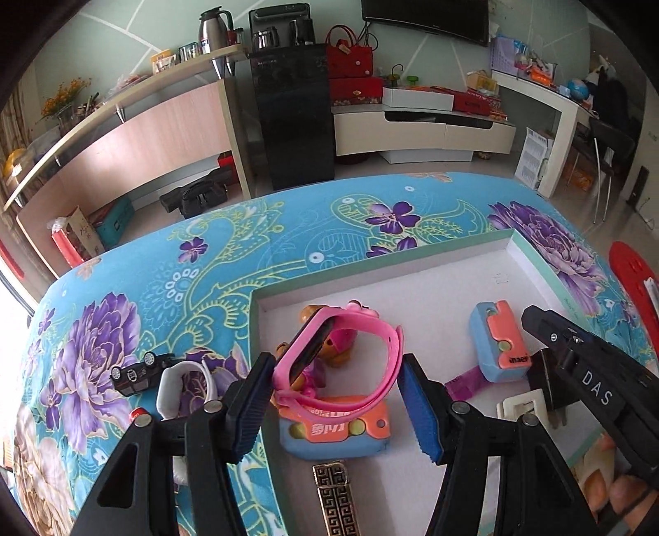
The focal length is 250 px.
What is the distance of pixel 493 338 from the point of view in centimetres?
15.5

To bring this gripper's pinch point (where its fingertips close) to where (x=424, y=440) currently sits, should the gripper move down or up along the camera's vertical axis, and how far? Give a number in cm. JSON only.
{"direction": "down", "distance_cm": 1.8}

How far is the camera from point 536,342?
177mm

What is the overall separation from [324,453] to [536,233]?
0.36m

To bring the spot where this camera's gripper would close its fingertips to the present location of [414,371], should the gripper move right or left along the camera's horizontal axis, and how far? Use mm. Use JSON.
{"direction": "right", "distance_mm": 34}

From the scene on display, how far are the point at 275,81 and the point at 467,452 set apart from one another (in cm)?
118.0

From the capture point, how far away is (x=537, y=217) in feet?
0.94

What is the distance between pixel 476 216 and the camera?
0.28 metres

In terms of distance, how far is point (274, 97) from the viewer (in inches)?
32.06

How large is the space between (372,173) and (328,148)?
0.29 m

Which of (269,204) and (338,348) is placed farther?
(269,204)

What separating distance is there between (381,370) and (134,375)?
208 millimetres

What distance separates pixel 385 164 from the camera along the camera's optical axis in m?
1.30

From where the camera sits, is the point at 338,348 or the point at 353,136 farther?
the point at 353,136

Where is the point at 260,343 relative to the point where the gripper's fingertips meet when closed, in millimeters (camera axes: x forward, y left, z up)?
(62, 59, -7)

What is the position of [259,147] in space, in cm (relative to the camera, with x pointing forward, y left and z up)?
(115.3, 39.9, 76.3)

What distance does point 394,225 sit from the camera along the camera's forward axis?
0.918ft

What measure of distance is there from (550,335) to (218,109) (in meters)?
1.38

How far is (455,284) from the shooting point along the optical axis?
22.5 cm

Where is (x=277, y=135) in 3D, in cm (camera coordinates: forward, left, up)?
(96.4, 25.5, 69.7)

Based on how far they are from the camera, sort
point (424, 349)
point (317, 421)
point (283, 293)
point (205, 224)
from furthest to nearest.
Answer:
point (205, 224) → point (283, 293) → point (424, 349) → point (317, 421)

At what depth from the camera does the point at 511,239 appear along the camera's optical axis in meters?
0.24

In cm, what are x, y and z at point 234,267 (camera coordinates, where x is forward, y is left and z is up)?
(25.3, 10.5, 2.5)

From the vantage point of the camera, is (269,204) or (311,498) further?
(269,204)

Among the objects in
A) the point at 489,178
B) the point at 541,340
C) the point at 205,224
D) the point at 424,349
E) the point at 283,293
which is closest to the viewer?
the point at 541,340

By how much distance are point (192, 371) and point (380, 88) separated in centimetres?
147.2

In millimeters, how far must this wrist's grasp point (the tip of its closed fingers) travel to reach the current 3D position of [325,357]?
43
